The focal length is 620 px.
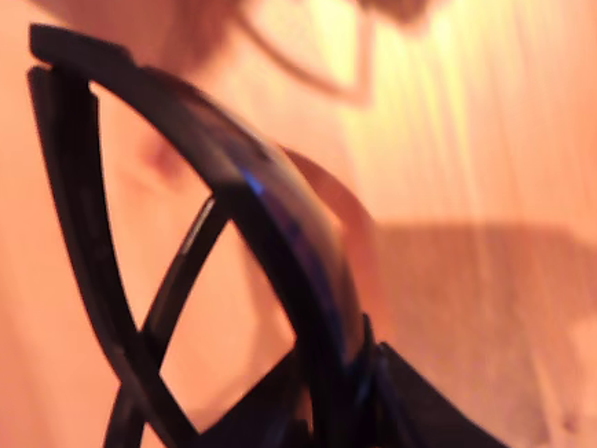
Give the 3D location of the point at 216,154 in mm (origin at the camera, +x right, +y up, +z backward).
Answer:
(-12, 10, -93)

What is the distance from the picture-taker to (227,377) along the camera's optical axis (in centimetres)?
23.1

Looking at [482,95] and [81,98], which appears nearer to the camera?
[81,98]

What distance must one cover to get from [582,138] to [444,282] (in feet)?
0.207

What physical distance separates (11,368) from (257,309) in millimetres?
104

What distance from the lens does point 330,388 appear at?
9.7cm

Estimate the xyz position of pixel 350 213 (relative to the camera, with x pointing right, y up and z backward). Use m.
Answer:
(0.018, 0.004, -0.212)

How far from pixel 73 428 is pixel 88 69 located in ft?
0.618

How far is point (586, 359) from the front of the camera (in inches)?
8.05

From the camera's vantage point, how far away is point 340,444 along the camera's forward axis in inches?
3.94

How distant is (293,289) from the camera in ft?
0.307

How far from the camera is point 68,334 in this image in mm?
241

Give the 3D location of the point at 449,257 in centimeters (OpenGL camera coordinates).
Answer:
(5.1, -1.1, -20.8)

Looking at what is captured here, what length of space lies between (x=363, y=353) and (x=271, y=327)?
0.382 ft

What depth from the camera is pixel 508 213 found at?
0.661ft

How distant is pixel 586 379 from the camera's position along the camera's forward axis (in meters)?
0.206

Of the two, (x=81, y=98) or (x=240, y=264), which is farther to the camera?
(x=240, y=264)

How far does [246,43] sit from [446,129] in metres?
0.072

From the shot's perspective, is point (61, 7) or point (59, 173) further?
point (61, 7)

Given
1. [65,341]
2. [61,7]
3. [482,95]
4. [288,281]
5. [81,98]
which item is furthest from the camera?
[65,341]

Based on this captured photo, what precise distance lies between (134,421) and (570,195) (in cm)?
14.6

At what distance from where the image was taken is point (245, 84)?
21.1 cm

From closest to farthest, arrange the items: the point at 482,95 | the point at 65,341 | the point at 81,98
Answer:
the point at 81,98 → the point at 482,95 → the point at 65,341
